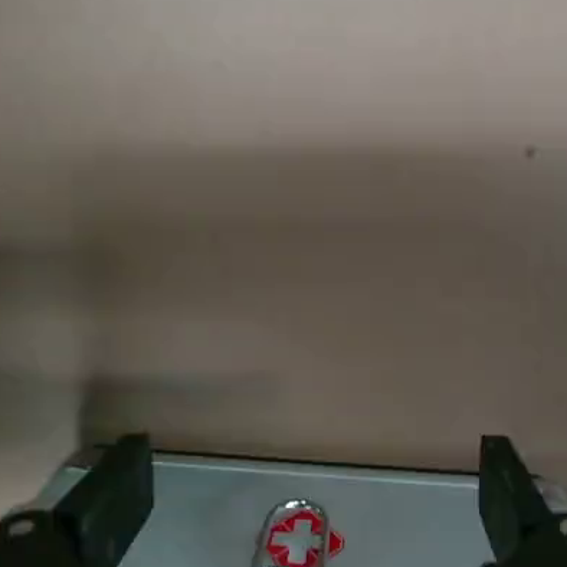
Would you say the silver medical kit at [377, 528] is less than 54 mm from the gripper's fingertips? (Y/N)
Answer: N
